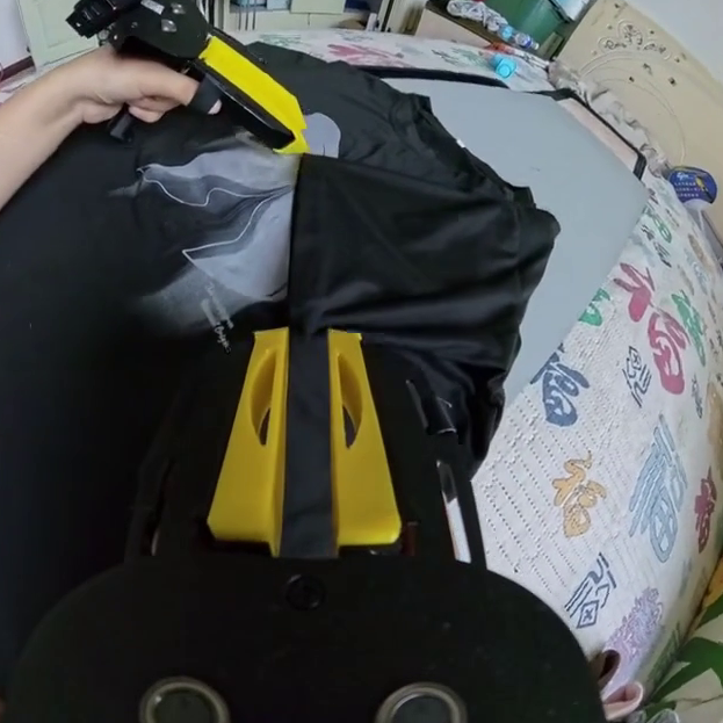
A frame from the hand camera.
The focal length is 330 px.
the spot at 506,130 range from camera (cm) = 55.1
nearest pick (the spot at 371,479, the spot at 484,248) = spot at 371,479
measured depth of the spot at 347,512 (cm) = 6.5
relative depth the spot at 554,359 wrt the spot at 108,208 (cm) = 10.5
the spot at 36,464 distance from viewpoint (cm) = 15.3
line length the spot at 347,512 to the spot at 371,479 (cm) = 1.0
